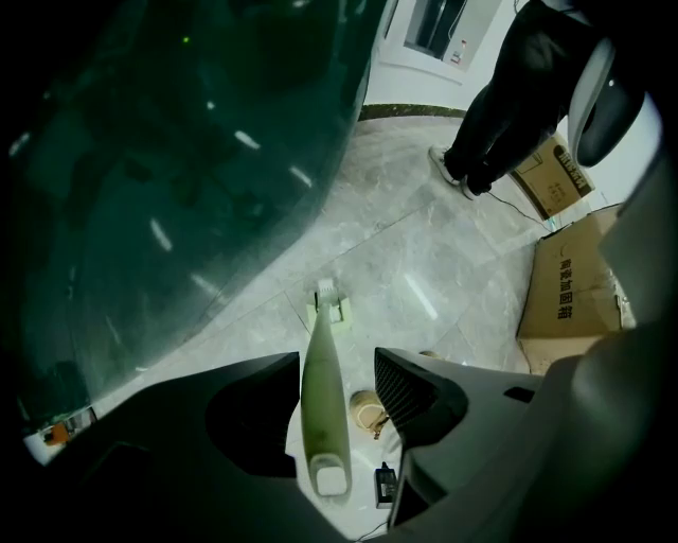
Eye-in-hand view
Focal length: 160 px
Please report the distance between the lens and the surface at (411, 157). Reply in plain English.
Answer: Somewhere near 63.0 cm.
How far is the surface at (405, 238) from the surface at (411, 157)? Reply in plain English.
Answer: 46.4 cm or so.
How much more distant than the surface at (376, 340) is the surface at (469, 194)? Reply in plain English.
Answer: The gap is 16.7 cm.
